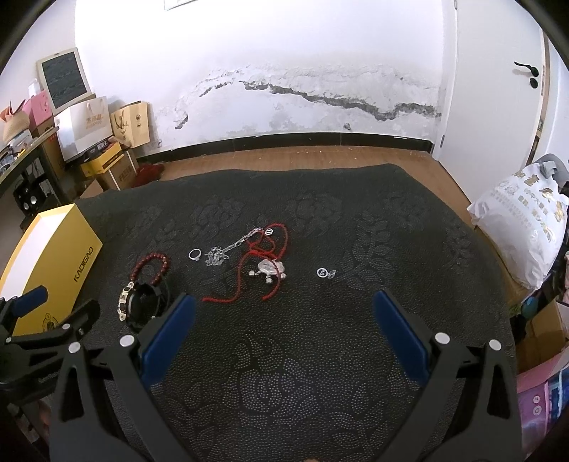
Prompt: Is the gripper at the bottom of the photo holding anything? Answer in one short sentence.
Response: No, its blue-tipped jaws are open and empty.

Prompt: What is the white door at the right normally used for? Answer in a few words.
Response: Entering or leaving a room

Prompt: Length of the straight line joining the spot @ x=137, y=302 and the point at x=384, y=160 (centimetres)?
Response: 153.0 cm

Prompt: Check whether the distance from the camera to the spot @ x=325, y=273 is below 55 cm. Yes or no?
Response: yes

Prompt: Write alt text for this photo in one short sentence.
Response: Robot grippers with blue tips reach over a dark patterned cloth with jewelry laid out on it.

